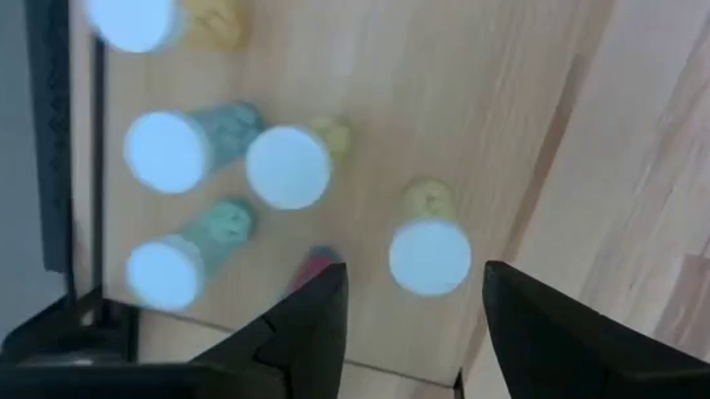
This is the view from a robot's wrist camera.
Q: Would pixel (96,221) be more than 13 cm from the camera in this shot? (Y/N)
A: Y
Q: Would pixel (605,15) be more than 10 cm from the camera in this shot? (Y/N)
A: Y
Q: Would pixel (558,32) be more than 7 cm from the camera in this shot? (Y/N)
A: Y
Q: Would pixel (163,77) be more than 40 cm from the camera in this shot? (Y/N)
A: N
Q: Would pixel (155,300) be more than 30 cm from the camera in this shot? (Y/N)
A: N
Q: Would pixel (122,107) be more than 30 cm from the camera in this shot? (Y/N)
A: N
Q: How far is pixel (59,124) from me, looking through this camera? Answer in a sentence.
A: From the viewpoint of this photo, pixel (59,124) is 22.1 cm away.
Q: What distance separates pixel (122,107) from pixel (163,77)? Answer in a sentence.
A: Pixel (122,107) and pixel (163,77) sit about 2.6 cm from each other.
